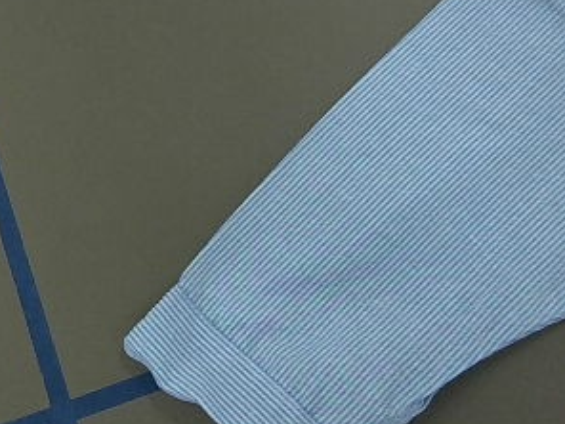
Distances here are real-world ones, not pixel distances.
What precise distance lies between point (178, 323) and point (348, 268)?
87 mm

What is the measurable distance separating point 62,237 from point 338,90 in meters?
0.162

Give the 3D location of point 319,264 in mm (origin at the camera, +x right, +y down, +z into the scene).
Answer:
(18, 25, 446)

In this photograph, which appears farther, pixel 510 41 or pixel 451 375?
pixel 510 41

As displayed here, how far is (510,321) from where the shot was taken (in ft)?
1.460

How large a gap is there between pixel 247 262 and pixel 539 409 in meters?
0.150

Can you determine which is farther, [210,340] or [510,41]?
[510,41]

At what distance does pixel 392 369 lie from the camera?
1.428ft

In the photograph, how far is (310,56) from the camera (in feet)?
1.532

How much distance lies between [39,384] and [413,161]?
0.216m

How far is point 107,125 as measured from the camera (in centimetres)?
45.7

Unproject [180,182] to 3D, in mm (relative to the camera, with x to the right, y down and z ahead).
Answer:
(-52, -15, 453)

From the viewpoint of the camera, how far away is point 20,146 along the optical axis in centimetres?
45.3

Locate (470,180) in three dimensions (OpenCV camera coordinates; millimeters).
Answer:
(92, -16, 457)

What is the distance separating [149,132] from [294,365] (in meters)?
0.137

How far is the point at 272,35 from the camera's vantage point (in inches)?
18.43

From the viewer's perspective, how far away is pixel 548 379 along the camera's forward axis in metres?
0.444

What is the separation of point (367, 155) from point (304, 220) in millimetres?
46

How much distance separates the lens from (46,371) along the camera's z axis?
0.435m

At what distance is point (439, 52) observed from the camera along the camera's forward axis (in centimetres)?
46.9
